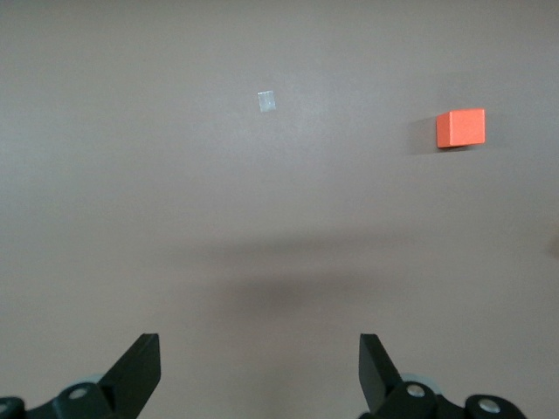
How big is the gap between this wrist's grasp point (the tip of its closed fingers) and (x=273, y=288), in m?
0.40

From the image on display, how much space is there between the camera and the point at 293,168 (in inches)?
20.97

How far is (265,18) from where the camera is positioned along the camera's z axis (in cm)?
50.6

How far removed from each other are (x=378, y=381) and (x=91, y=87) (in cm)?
58.9

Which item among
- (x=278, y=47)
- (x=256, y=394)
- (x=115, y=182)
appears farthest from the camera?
(x=256, y=394)

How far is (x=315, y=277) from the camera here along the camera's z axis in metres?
0.55

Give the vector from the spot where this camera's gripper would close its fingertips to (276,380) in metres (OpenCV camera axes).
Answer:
(0.000, 0.224, 0.415)

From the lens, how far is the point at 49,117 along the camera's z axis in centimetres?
53.8

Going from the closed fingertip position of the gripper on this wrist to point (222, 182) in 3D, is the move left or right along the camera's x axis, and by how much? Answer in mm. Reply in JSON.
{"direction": "left", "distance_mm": 85}

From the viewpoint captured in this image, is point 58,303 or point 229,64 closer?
point 229,64

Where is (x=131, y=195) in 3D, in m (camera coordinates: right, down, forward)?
(-0.245, -0.030, 0.548)

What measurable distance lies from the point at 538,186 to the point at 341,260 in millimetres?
326

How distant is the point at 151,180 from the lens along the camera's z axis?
1.785 feet

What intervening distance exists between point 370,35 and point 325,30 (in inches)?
2.69

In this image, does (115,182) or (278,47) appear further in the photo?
(115,182)

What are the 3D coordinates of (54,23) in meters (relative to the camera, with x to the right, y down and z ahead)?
(-0.352, -0.294, 0.519)

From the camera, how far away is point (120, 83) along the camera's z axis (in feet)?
1.73

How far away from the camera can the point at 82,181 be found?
549mm

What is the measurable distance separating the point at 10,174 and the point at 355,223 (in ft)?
1.87

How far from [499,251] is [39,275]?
2.502 ft

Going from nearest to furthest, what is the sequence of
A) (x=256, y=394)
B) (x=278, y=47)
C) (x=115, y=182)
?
1. (x=278, y=47)
2. (x=115, y=182)
3. (x=256, y=394)

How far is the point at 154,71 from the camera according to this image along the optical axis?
1.713 feet

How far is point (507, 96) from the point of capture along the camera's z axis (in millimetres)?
506

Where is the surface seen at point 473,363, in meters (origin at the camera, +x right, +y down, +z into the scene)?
(0.320, 0.251, 0.561)

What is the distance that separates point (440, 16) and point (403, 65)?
8.6 centimetres

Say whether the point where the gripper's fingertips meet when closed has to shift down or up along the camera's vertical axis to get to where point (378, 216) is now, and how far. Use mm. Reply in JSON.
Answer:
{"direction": "up", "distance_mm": 57}

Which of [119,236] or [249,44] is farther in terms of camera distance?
[119,236]
